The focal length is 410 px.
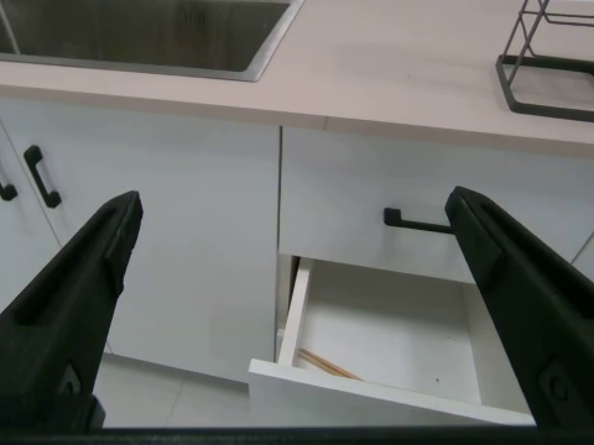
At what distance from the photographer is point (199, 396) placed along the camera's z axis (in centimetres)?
91.9

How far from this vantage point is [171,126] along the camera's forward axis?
487 mm

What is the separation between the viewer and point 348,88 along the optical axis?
0.490m

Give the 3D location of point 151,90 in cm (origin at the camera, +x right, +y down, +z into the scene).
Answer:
(-17.2, -15.5, 46.7)

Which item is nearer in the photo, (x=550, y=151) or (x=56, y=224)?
(x=550, y=151)

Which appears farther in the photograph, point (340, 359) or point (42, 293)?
point (340, 359)

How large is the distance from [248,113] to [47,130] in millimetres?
291

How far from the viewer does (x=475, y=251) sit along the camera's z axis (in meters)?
0.122

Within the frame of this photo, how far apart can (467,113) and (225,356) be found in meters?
0.628

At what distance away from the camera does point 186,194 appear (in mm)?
555

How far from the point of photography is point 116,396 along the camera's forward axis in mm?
914

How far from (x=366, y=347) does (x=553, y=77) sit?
47.3 centimetres

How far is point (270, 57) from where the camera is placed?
56.0cm

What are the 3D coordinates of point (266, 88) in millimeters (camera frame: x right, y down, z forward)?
(-38, -159, 482)

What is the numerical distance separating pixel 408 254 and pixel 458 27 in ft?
1.327

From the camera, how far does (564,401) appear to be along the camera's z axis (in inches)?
3.33

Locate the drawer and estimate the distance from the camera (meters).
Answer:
[295, 323], 0.562 meters

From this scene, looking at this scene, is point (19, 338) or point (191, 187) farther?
point (191, 187)
